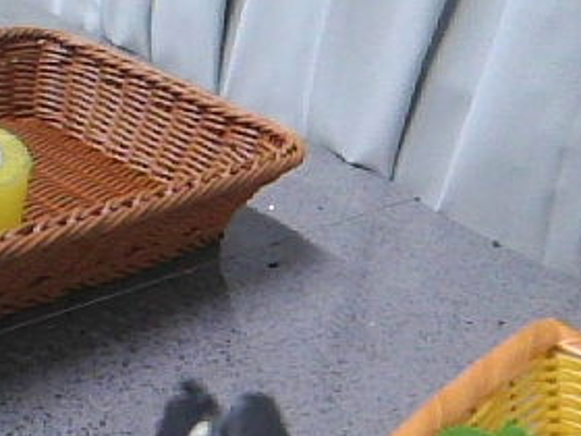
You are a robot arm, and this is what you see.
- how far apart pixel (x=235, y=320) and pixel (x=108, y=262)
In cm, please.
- 7 cm.
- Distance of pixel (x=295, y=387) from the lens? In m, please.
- 0.49 m.
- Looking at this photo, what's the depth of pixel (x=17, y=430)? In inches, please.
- 16 in.
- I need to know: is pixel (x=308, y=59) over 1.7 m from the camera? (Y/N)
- N.
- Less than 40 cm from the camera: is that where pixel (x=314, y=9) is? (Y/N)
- N.
